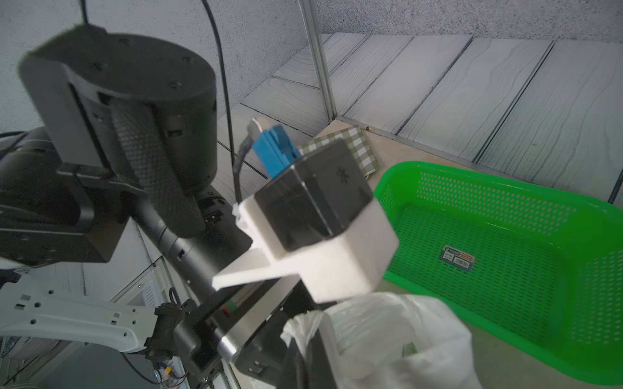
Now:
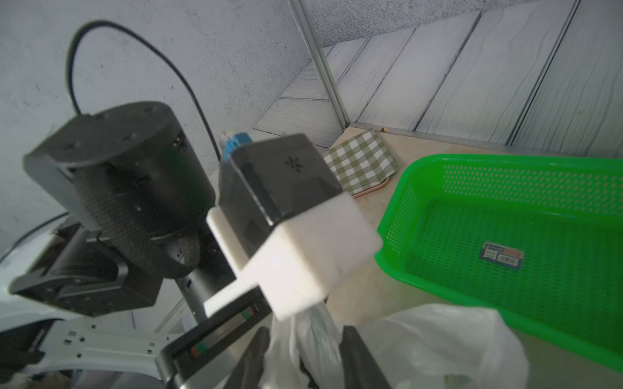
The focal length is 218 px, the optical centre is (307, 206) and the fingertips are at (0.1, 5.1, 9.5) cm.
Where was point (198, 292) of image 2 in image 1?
[194, 263]
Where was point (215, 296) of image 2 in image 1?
[233, 274]
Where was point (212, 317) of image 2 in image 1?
[222, 290]
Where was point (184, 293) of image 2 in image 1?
[174, 263]
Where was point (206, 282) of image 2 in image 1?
[202, 252]
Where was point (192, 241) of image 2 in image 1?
[192, 204]
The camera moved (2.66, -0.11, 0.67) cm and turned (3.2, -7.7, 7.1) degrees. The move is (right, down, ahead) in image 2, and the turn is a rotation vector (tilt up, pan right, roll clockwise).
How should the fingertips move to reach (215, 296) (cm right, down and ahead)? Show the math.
Same point in image 1: (233, 274)
Lens distortion: small
Without the rotation = (233, 274) rotated by (-3.2, 7.7, -7.1) degrees = (273, 292)
Parallax in x = 273 − 215 = 58 px
Pixels from centre = 273 − 307 = -34 px
Depth = (focal length × move right − pixels from centre × move ahead) / parallax = (218 × 2.66 − (-34) × 0.67) / 58 = (579.88 − (-22.78)) / 58 = 602.66 / 58 = 10.4 cm
Right of the camera ≈ -4.4 cm
Down from the camera ≈ 4.0 cm
Offset = (right, down, depth) − fingertips = (-4.4, 4.0, 10.4) − (0.1, 5.1, 9.5) = (-4.5, -1.1, 0.9) cm
Would the fingertips close on that exact spot? maybe
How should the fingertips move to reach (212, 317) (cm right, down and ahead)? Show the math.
Same point in image 1: (222, 290)
Lens distortion: small
Without the rotation = (222, 290) rotated by (-3.2, 7.7, -7.1) degrees = (264, 309)
Parallax in x = 264 − 212 = 52 px
Pixels from centre = 264 − 307 = -43 px
Depth = (focal length × move right − pixels from centre × move ahead) / parallax = (218 × 2.66 − (-43) × 0.67) / 52 = (579.88 − (-28.81)) / 52 = 608.69 / 52 = 11.7 cm
Right of the camera ≈ -5.1 cm
Down from the camera ≈ 5.5 cm
Offset = (right, down, depth) − fingertips = (-5.1, 5.5, 11.7) − (0.1, 5.1, 9.5) = (-5.2, 0.4, 2.2) cm
Would the fingertips close on that exact spot? no
